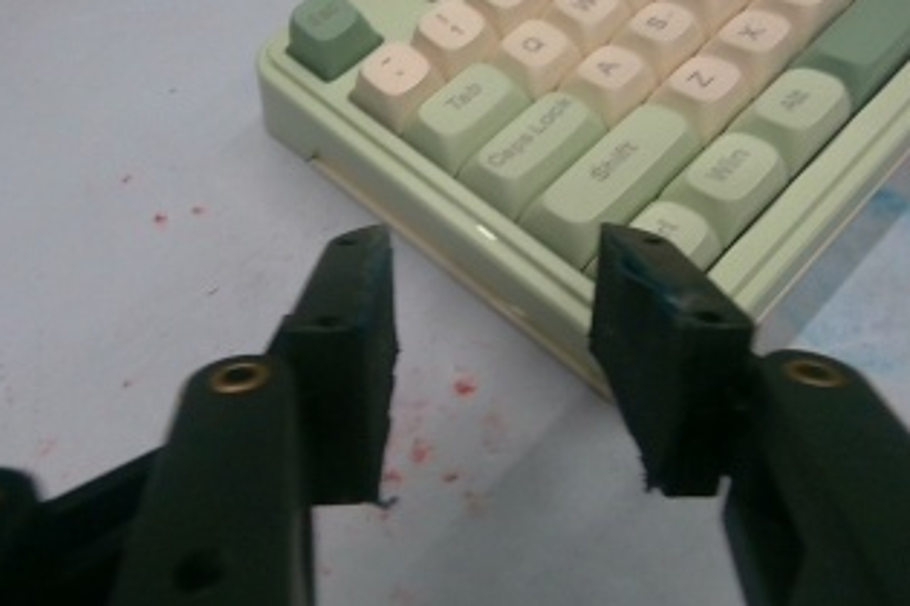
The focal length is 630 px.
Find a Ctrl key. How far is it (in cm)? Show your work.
Pixel: (333, 36)
Opposite edges: (303, 62), (356, 9)
Apparent span = sqrt((356 - 303)**2 + (62 - 9)**2) = 75 px
Physical span ~ 1.9 cm
Distance from the camera = focal length * physical span / apparent span = 630 * 1.9 / 75 = 16.0 cm
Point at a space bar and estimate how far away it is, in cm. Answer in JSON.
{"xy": [868, 41], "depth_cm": 13.8}
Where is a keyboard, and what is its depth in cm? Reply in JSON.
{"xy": [527, 108], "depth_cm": 14.4}
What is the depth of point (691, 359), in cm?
7.8
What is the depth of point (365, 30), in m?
0.161
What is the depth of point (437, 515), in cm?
13.3
